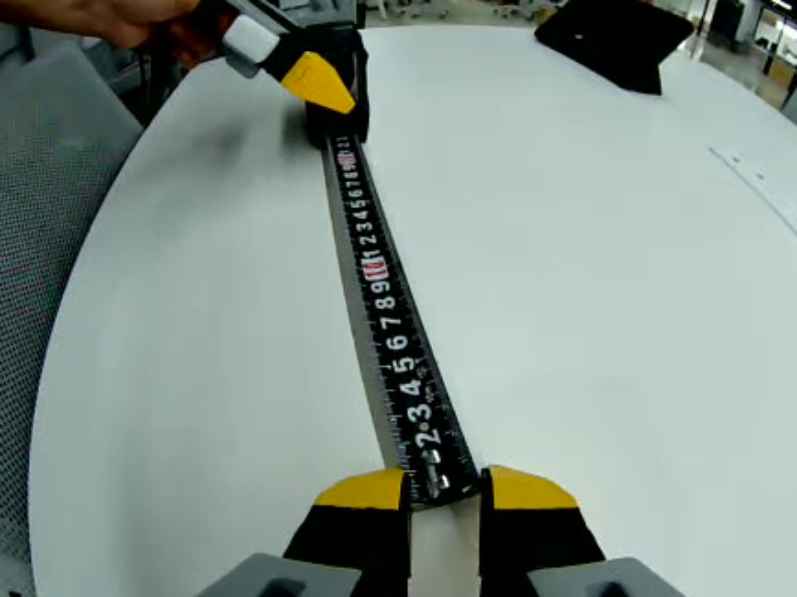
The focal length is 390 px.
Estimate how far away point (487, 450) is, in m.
0.134
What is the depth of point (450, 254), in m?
0.198
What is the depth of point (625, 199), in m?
0.246
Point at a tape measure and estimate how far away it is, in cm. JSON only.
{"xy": [412, 406], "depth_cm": 12.5}
